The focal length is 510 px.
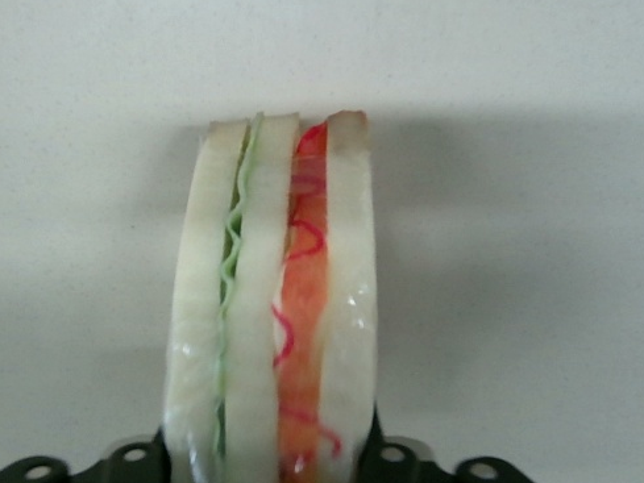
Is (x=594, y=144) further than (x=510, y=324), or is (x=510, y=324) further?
(x=510, y=324)

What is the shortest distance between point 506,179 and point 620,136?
3.9 centimetres

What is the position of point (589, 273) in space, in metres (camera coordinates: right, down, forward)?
(0.094, 0.011, 0.180)

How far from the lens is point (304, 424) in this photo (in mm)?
111

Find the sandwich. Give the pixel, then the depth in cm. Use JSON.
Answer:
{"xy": [277, 345], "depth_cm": 11.4}

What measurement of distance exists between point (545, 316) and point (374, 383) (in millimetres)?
99

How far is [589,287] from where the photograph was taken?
0.182m

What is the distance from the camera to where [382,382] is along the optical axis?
19.1 cm

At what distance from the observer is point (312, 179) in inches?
5.15

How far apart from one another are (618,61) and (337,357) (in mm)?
127

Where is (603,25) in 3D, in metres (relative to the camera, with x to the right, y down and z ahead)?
(0.084, -0.065, 0.153)

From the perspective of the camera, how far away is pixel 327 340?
11.4cm

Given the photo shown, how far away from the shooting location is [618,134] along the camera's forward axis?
16.4 cm

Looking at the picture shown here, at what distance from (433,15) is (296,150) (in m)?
0.059

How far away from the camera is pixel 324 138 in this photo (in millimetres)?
141

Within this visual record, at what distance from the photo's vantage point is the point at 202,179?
0.432ft

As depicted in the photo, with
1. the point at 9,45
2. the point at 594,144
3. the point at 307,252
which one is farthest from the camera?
the point at 594,144

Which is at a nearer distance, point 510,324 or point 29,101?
point 29,101
